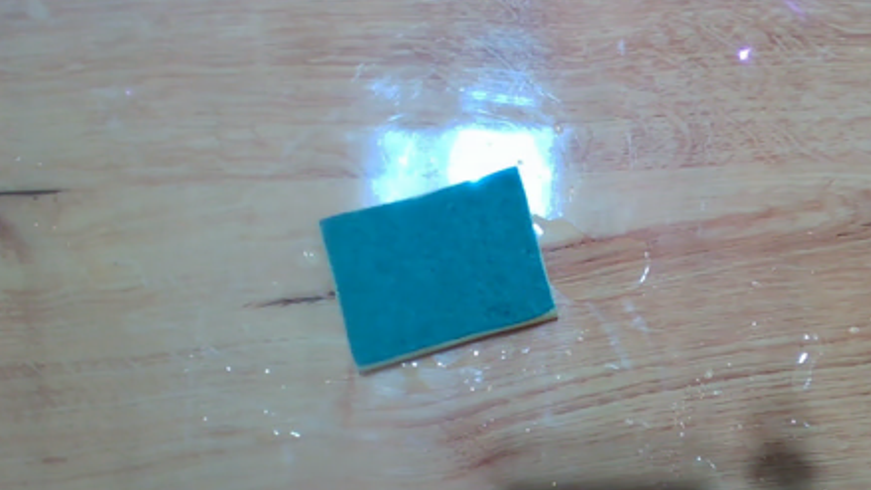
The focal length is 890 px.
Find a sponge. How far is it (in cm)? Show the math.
Pixel: (435, 262)
Opposite edges: (338, 296), (536, 243)
Span in the image = √((536 − 338)² + (296 − 243)²) = 205 px
Actual span ≈ 9.2 cm
Distance = focal length × actual span / span in the image = 890 × 9.2 / 205 = 39.9 cm
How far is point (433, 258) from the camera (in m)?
0.402
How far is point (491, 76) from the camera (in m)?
0.424
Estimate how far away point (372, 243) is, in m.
0.402
